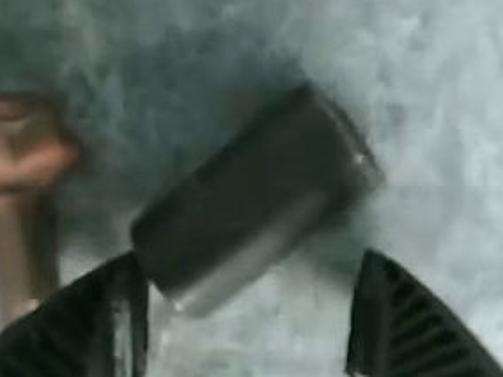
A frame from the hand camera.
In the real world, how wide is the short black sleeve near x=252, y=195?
About 1.8 cm
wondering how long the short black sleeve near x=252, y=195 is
About 3.6 cm
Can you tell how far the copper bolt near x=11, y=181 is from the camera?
About 12.0 cm
